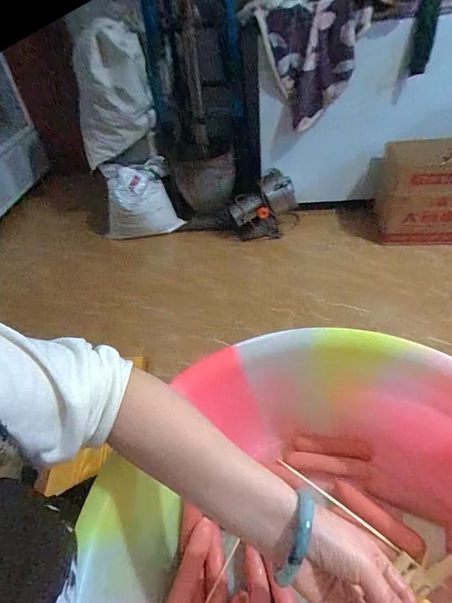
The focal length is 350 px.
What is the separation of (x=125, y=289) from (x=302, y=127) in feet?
3.607

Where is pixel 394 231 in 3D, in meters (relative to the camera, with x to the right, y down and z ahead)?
(0.731, -0.303, 1.541)

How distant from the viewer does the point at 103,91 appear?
151.0 cm

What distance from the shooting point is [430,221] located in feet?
4.858

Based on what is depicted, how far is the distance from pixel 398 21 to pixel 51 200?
1.828 metres

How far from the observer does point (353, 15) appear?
1.256m

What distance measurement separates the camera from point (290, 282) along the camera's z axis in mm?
1507

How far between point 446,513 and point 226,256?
4.655 ft

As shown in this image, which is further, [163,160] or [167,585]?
[163,160]

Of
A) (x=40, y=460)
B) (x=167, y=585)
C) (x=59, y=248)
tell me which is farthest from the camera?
(x=59, y=248)

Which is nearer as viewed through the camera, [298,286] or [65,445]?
[65,445]

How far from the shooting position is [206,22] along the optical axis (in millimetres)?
1246

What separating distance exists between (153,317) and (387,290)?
38.72 inches

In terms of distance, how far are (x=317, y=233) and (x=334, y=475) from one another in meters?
1.340

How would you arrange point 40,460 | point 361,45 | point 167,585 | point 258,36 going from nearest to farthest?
point 40,460, point 167,585, point 258,36, point 361,45

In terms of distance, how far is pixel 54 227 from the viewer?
1.926 meters

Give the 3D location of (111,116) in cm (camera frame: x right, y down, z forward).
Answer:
(-51.2, -83.0, 158.7)

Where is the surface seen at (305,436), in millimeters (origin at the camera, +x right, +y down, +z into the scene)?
(105, 180, 472)

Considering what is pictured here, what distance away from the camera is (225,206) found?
174.1 centimetres

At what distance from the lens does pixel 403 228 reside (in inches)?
59.81

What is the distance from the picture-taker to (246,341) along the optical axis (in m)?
0.429

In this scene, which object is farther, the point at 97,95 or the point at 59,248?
the point at 59,248

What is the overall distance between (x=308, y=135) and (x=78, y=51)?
1.121 metres
